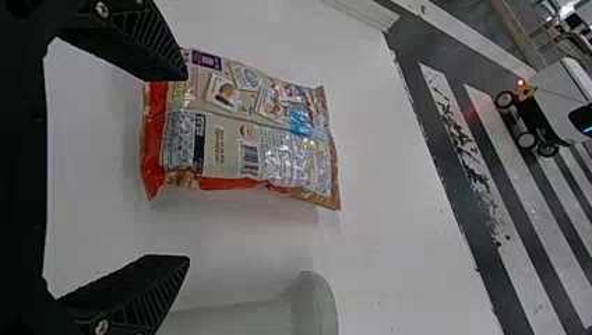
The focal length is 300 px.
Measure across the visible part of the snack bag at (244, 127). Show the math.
True size ~ 19.6 cm
Endpoints: (145, 122), (330, 133)
Size in pixels = sqrt((330 - 145)**2 + (133 - 122)**2) = 185 px
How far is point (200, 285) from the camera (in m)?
0.254
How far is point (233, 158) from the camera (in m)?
0.269
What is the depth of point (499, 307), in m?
1.724
